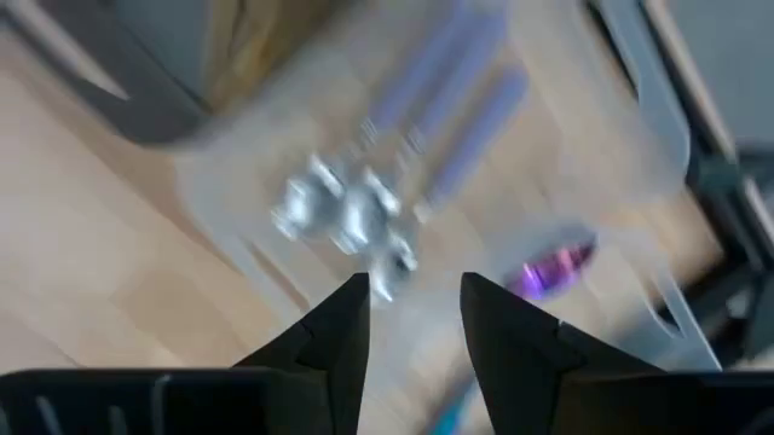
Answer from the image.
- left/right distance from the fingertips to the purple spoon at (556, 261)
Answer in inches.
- right 4.0 in
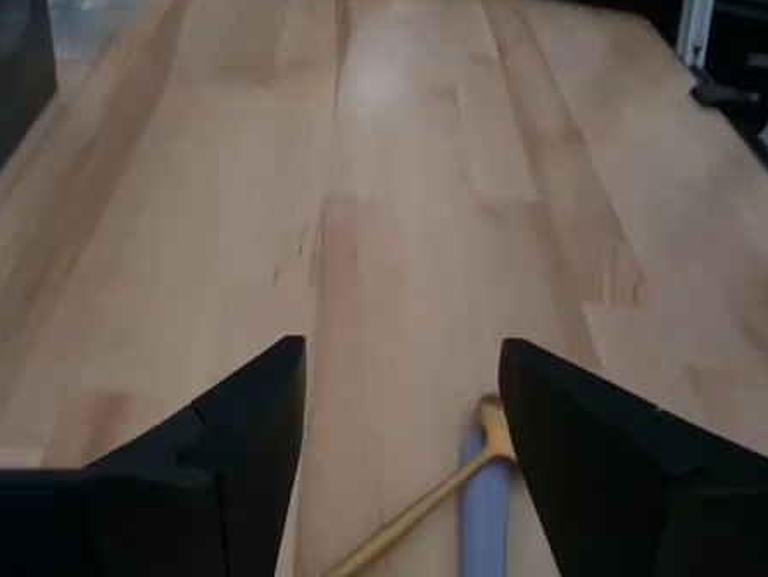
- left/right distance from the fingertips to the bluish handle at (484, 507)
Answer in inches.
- right 1.4 in
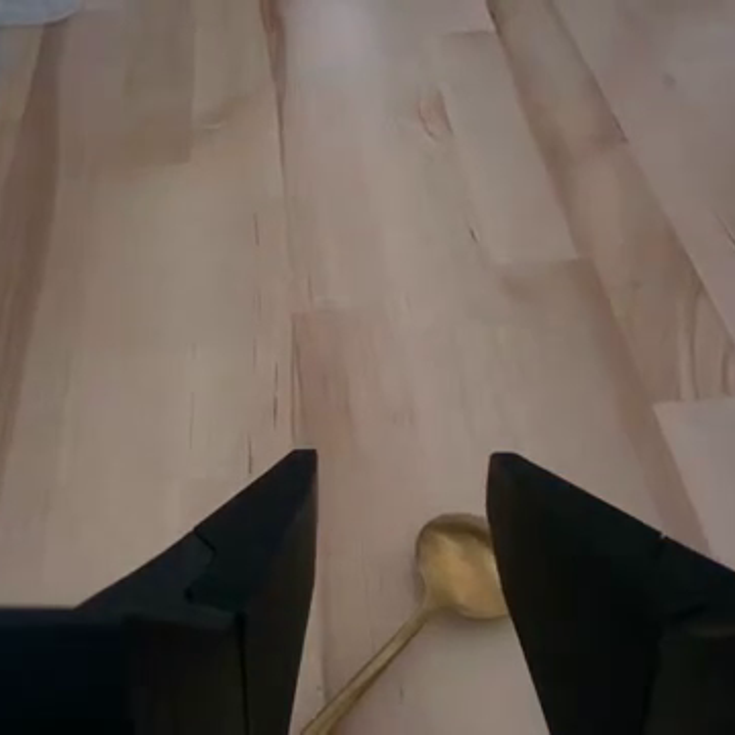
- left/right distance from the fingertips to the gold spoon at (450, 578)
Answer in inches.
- right 0.8 in
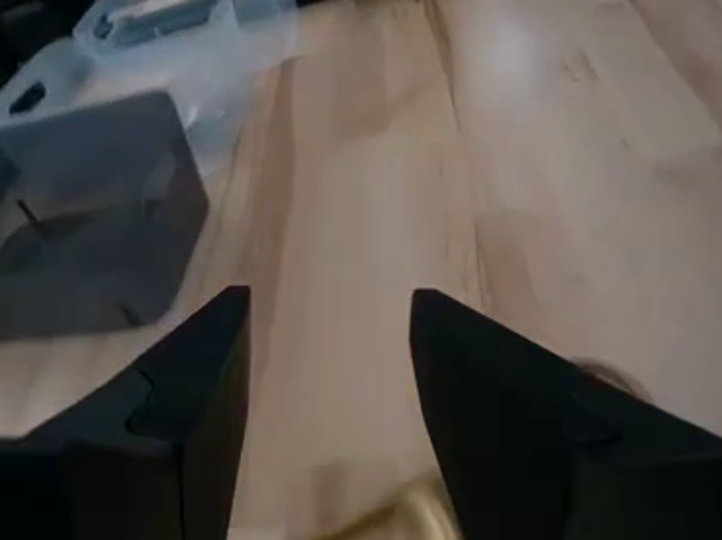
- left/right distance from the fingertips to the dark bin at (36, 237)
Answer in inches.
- left 7.9 in
